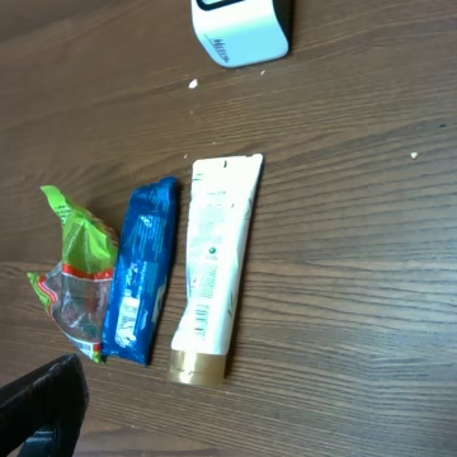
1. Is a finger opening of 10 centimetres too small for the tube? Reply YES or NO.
NO
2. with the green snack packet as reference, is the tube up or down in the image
up
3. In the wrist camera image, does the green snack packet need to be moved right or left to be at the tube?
right
